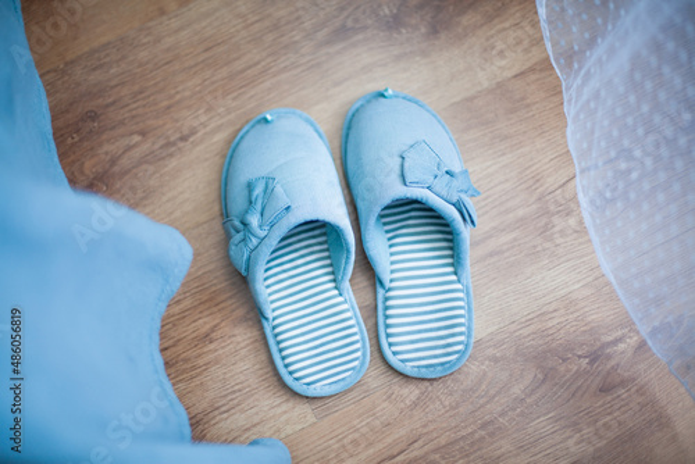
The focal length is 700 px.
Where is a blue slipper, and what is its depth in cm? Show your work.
Pixel: (414, 228)
Endpoints: (389, 89), (437, 375)
Size in the image = sqrt((437 - 389)^2 + (375 - 89)^2) = 290 px
True size ≈ 25.8 cm
Depth = focal length * true size / size in the image = 700 * 25.8 / 290 = 62.3 cm
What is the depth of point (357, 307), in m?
0.637
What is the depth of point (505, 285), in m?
0.641
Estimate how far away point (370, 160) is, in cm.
61.7
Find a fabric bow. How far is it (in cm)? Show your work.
Pixel: (255, 220)
Endpoints: (232, 263), (275, 181)
Size in the image = sqrt((275 - 232)^2 + (263 - 181)^2) = 93 px
True size ≈ 7.8 cm
Depth = focal length * true size / size in the image = 700 * 7.8 / 93 = 58.7 cm
